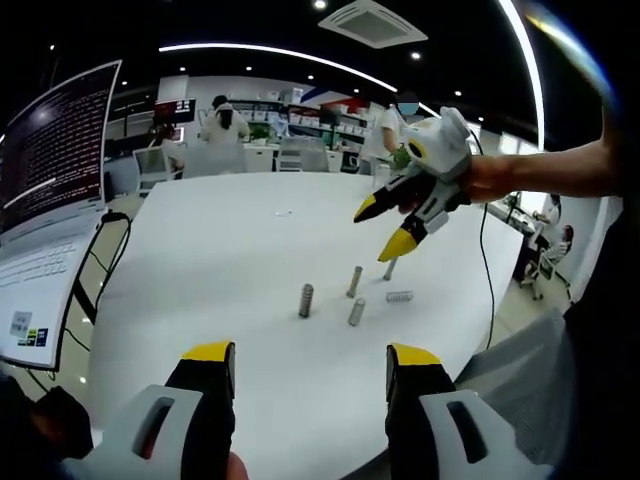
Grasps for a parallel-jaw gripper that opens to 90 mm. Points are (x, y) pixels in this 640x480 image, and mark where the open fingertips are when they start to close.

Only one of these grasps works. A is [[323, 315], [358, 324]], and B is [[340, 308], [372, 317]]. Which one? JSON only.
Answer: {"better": "B", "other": "misses"}

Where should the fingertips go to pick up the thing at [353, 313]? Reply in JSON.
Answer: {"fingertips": [[345, 310], [367, 319]]}

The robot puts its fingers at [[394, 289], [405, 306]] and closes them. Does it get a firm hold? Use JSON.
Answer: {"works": true}

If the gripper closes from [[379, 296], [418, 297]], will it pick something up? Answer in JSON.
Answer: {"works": true}

